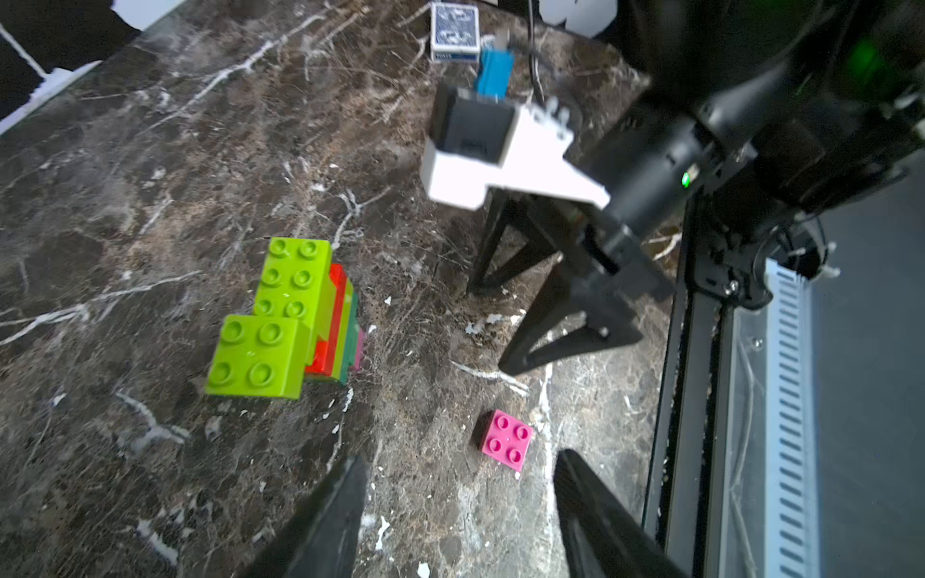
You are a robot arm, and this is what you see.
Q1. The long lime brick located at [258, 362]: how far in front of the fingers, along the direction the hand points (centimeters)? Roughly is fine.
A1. 4

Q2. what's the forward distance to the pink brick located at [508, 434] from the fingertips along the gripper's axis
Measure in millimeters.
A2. 110

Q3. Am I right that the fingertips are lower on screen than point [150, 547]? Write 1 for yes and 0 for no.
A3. 0

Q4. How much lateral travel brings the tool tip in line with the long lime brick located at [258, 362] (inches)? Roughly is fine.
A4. 3 to the left

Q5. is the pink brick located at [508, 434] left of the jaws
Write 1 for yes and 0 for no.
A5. 0

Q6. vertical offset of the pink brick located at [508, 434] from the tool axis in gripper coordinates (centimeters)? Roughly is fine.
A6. 12 down

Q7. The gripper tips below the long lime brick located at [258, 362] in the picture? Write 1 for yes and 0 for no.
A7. 1

